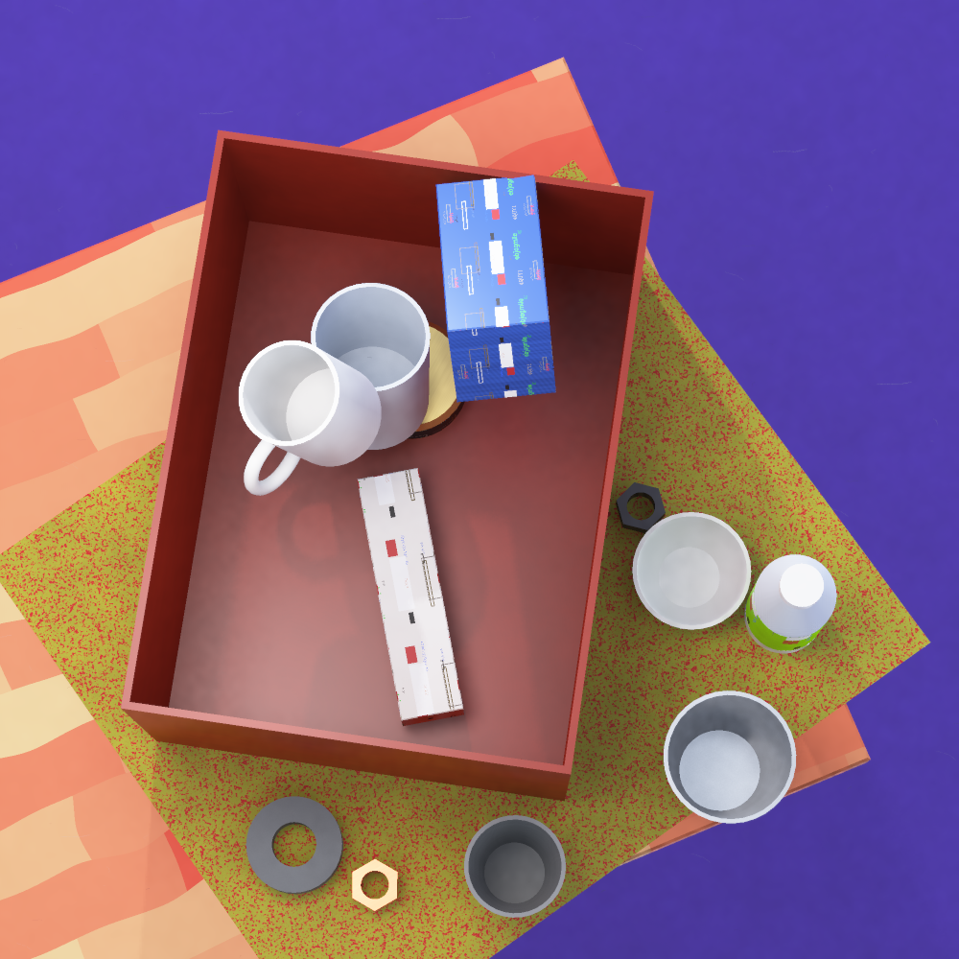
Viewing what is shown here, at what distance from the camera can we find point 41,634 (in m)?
2.32

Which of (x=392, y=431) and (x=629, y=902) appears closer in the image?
(x=392, y=431)

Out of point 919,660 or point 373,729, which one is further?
point 919,660

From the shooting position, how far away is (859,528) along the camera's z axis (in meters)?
3.24

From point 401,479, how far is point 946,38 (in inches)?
49.59

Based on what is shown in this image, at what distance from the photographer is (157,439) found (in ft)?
7.71

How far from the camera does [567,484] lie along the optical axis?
233.7cm

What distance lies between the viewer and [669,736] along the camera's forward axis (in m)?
2.20

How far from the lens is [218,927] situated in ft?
7.50

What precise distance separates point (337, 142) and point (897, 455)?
2.190 ft

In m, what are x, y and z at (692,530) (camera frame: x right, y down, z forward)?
(0.156, 0.038, 2.319)

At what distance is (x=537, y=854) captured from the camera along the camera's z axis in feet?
7.50

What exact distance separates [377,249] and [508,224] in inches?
10.06

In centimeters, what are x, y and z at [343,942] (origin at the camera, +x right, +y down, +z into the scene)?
(-9.8, 33.3, 228.1)

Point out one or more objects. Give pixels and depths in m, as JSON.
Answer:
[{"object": "bottle", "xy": [789, 603], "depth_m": 2.176}, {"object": "mug", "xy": [381, 351], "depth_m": 2.315}]

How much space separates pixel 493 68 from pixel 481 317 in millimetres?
1281

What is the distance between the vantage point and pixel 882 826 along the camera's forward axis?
10.455 ft
